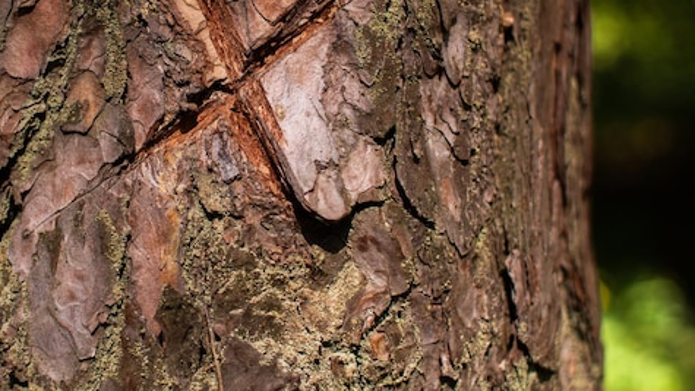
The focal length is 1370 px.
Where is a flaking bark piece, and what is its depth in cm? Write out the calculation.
Pixel: (322, 125)
Edge pixels: (309, 38), (337, 218)
Apparent span = √((337 - 309)² + (218 - 38)²) = 182 px
True span ≈ 7.5 cm
Distance from the camera = focal length × true span / apparent span = 1370 × 7.5 / 182 = 56.5 cm
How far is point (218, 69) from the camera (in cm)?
57.2
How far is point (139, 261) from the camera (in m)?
0.571
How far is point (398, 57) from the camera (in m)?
0.576
